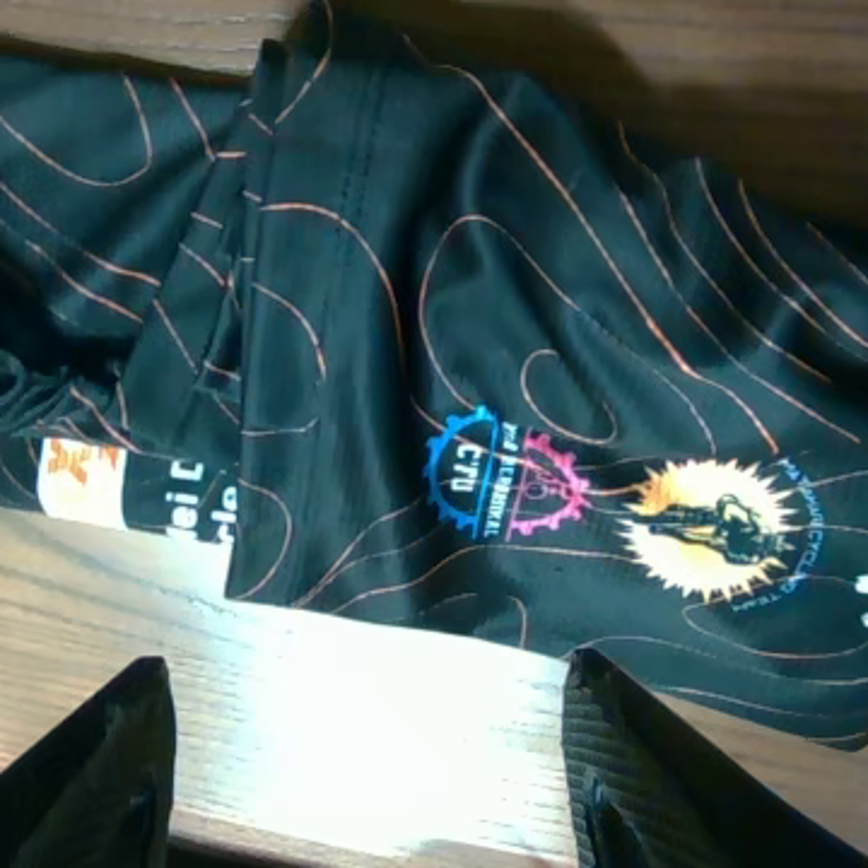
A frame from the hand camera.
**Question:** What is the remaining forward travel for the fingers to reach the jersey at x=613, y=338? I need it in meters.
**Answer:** 0.074 m.

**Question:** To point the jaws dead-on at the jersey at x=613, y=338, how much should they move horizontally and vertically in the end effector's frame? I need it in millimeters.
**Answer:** It's 48 mm to the right and 24 mm up in the gripper's frame.

